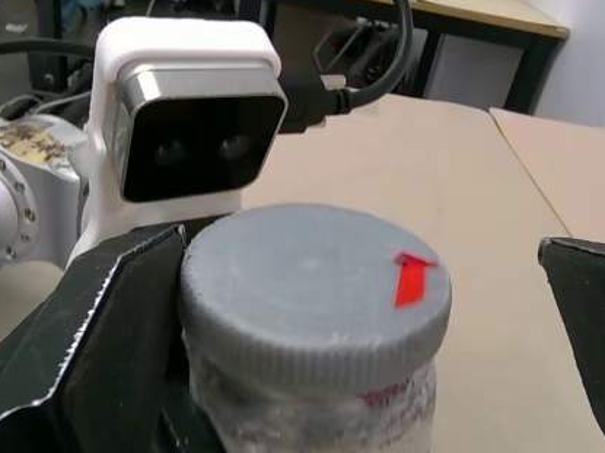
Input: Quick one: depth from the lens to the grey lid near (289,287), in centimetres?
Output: That's 8.9 cm.
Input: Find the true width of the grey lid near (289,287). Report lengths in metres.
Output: It's about 0.042 m across.
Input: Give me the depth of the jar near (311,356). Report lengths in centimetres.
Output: 8.0 cm.
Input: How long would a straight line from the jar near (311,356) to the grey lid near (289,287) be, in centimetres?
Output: About 1.3 cm.
